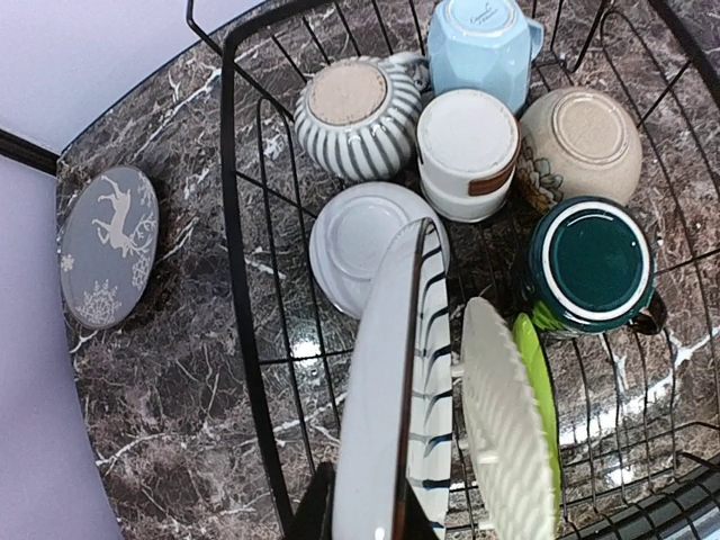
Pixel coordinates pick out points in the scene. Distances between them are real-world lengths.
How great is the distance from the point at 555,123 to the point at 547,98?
2.7 cm

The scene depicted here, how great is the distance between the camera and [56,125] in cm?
49.9

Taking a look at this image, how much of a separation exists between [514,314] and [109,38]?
2.009 ft

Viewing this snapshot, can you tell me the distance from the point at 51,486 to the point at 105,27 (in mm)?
635

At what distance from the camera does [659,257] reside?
26.6 centimetres

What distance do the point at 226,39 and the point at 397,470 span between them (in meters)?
0.280

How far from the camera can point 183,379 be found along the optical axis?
37.7cm

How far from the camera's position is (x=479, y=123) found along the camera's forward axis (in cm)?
22.0

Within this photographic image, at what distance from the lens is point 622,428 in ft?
0.832

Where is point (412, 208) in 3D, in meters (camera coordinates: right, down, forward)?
(0.043, -0.043, 0.262)

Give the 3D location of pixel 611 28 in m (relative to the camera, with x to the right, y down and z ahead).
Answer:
(0.291, -0.270, 0.302)

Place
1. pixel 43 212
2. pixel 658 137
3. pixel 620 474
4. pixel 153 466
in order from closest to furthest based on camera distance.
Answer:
pixel 620 474, pixel 658 137, pixel 153 466, pixel 43 212

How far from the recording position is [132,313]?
0.413m

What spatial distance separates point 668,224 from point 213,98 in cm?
51.7

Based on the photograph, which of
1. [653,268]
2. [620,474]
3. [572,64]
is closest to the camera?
[653,268]

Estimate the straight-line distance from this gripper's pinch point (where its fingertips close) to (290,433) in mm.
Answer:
268

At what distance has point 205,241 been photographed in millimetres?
394

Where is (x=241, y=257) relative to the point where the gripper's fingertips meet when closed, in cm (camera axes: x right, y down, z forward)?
(-6.2, -6.2, 11.2)

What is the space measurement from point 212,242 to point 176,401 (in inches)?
7.02

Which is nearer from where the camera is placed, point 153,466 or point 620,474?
point 620,474

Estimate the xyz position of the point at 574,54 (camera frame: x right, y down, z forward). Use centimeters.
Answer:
(23.3, -22.6, 31.2)

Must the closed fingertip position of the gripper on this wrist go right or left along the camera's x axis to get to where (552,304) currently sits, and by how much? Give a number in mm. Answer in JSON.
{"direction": "right", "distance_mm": 110}

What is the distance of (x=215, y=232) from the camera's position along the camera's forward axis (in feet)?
1.286

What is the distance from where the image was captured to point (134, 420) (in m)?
0.392

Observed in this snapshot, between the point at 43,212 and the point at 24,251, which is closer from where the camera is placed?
the point at 24,251

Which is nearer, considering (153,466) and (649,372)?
(649,372)

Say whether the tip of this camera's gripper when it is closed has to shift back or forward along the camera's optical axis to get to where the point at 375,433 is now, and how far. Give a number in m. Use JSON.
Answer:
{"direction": "back", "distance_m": 0.023}
